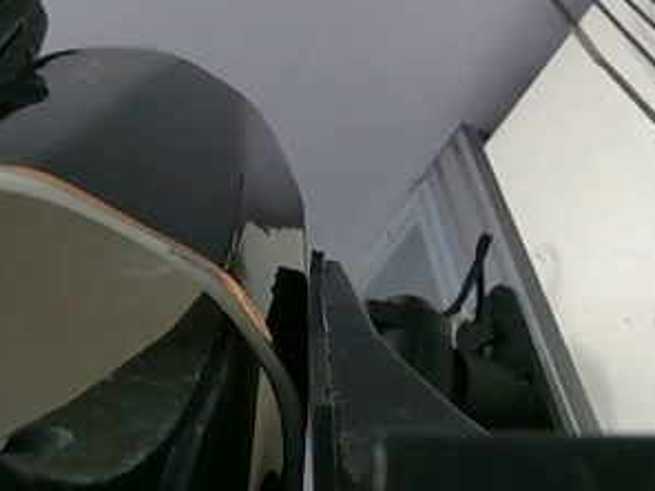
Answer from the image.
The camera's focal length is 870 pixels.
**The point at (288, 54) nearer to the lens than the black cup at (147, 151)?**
No.

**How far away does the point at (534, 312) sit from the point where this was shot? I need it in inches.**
Around 26.0 inches.

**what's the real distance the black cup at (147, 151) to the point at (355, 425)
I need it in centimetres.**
Around 6.3 centimetres.

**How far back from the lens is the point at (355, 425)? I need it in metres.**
Around 0.079 metres.

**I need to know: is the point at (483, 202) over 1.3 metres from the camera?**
No.

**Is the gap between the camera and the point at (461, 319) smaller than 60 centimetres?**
No.

